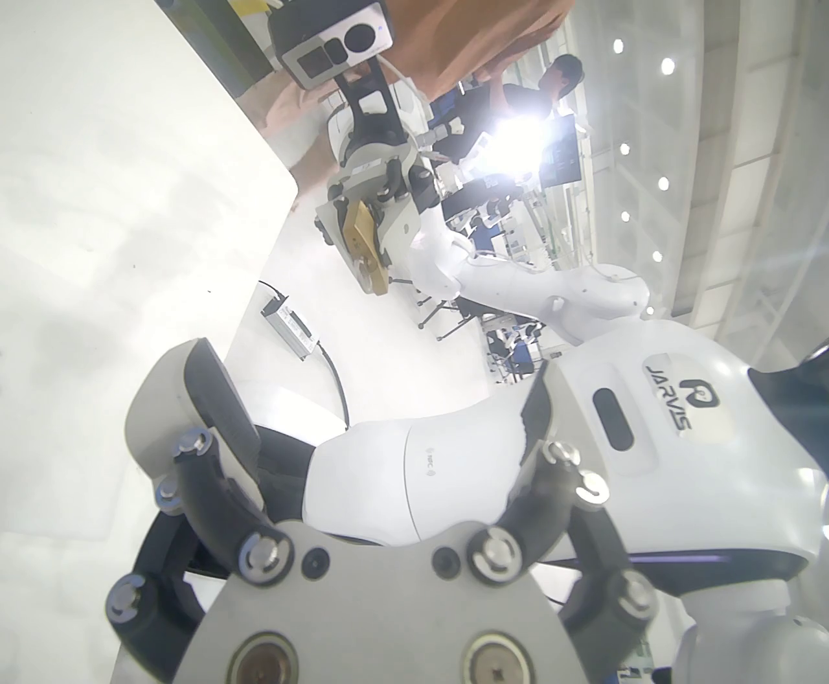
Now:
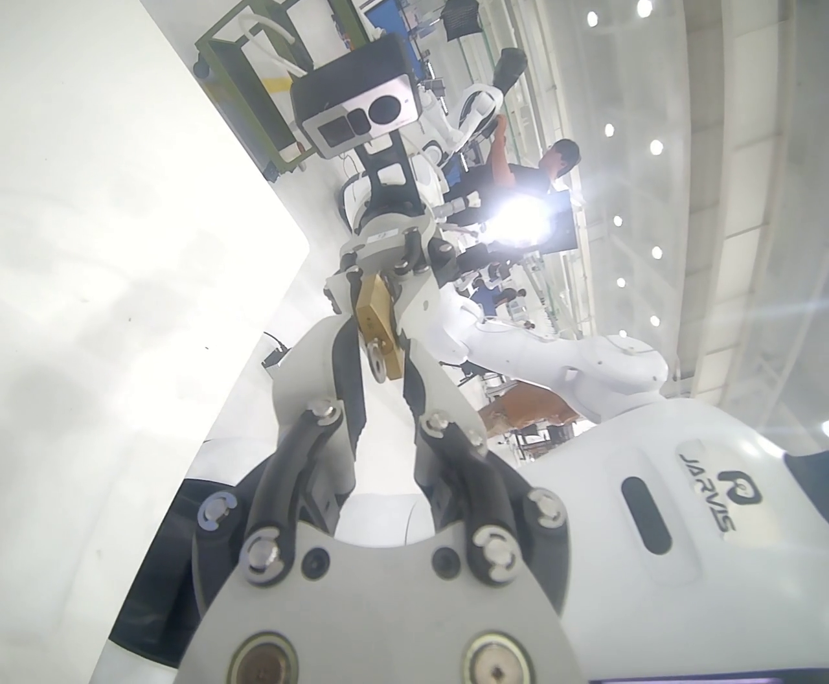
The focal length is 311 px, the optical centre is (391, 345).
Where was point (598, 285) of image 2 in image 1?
[601, 220]
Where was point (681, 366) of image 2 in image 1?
[678, 300]
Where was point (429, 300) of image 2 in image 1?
[409, 224]
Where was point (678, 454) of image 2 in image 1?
[645, 366]
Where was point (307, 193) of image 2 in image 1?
[292, 132]
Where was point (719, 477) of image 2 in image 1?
[680, 384]
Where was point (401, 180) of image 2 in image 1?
[383, 108]
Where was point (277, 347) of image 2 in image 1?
[274, 296]
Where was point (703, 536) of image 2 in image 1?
[662, 435]
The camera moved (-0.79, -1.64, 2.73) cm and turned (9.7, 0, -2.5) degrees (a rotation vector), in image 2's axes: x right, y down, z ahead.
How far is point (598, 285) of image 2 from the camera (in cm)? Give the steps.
In image 1: (601, 220)
Lens distortion: small
Corrected for the turn = (601, 220) rotated by (-9.7, 0, 2.5) degrees = (595, 286)
Parallax in x = 595 - 598 = -3 px, too small to triangulate
Estimated depth: about 557.3 cm
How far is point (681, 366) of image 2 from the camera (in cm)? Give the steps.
In image 1: (678, 300)
Lens distortion: too large to triangulate
Estimated depth: about 497.1 cm
